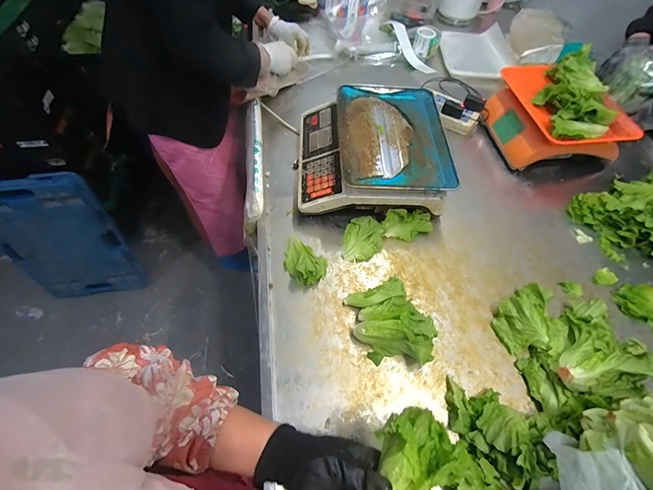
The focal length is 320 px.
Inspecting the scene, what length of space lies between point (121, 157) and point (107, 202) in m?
0.194

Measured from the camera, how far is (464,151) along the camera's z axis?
0.829m

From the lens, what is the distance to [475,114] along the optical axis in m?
0.857

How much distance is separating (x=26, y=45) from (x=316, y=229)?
87.3cm

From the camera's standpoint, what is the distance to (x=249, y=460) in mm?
351

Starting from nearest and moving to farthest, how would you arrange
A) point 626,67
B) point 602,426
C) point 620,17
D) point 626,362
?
point 602,426 < point 626,362 < point 626,67 < point 620,17

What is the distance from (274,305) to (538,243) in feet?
1.928

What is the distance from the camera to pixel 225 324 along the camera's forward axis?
133.1 cm

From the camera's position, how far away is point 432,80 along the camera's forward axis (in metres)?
0.980

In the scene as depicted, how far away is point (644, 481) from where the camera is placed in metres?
0.348

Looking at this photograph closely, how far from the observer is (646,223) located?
662 mm

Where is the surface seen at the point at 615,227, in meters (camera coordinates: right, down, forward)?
(0.628, -0.037, 0.686)

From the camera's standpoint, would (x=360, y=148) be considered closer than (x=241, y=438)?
No

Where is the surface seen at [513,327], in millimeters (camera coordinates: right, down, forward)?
(339, 151, 573)

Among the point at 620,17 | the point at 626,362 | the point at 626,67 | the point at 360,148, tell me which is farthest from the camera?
the point at 620,17

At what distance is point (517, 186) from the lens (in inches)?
30.53

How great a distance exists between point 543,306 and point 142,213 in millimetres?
1489

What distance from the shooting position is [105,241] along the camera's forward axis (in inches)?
45.61

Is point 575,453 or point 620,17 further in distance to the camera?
point 620,17

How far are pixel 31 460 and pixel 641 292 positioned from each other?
2.912 feet

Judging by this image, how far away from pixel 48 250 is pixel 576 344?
4.948 feet

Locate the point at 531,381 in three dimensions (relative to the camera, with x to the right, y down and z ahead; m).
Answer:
(0.345, 0.230, 0.529)

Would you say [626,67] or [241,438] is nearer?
[241,438]
